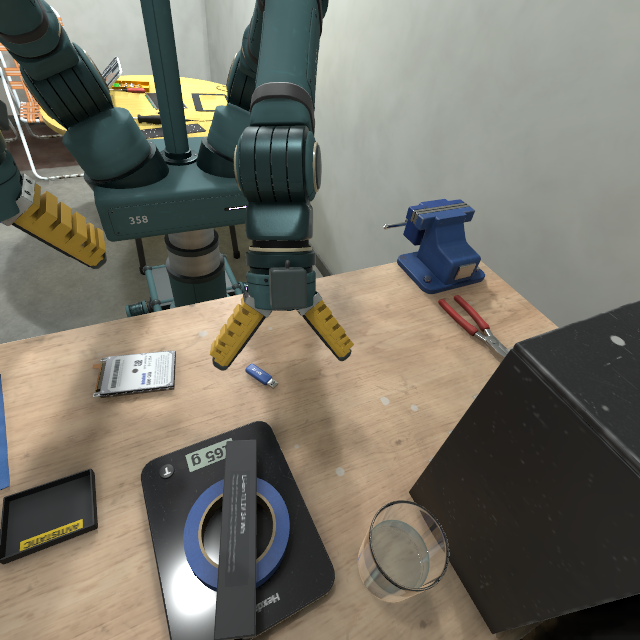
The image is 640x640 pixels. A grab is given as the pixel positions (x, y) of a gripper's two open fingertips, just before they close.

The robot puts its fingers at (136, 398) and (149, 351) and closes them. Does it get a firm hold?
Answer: Yes

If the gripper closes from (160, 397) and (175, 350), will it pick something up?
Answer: No

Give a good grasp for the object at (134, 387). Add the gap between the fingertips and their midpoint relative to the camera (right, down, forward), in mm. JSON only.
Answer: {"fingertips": [[130, 400], [136, 352]], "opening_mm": 90, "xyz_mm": [-284, 84, 578]}

